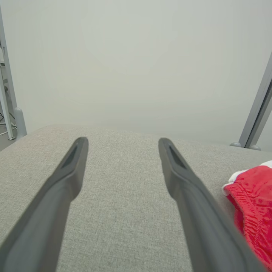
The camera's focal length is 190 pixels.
The spot at pixel (104, 179) vs the spot at pixel (134, 141), which is nearer the lens? Return JSON.
=> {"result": "spot at pixel (104, 179)"}
The spot at pixel (251, 62) vs the spot at pixel (91, 102), which is nearer the lens? Return JSON.
=> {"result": "spot at pixel (251, 62)"}
The spot at pixel (155, 25) vs the spot at pixel (8, 136), which is nearer the lens? Return JSON.
=> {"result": "spot at pixel (155, 25)"}
How far away does the spot at pixel (121, 175) sit from the point where this was shot (millimeters)? Return JSON.
=> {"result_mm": 309}
How distant is the spot at pixel (121, 175) from the spot at pixel (91, 102) (millimeters)? Return JSON.
=> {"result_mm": 546}
Estimate, in the real 3D scene, the distance from the spot at pixel (8, 136) to the spot at pixel (251, 62). [millimeters] Return JSON.
=> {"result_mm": 1365}
dist the spot at pixel (155, 25) to the spot at pixel (104, 179) (millimeters)? Return JSON.
=> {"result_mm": 547}
